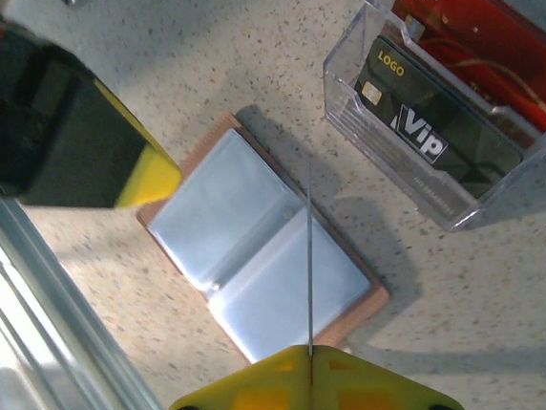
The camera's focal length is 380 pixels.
[request] Should the card holder at pixel (230, 229) go down or up in the frame in order to reach the thin credit card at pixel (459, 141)?
(A) up
(B) down
[reply] A
[request] Which horizontal direction does the thin credit card take toward the card holder at pixel (230, 229) in this image, right or left?
(A) right
(B) left
[reply] B
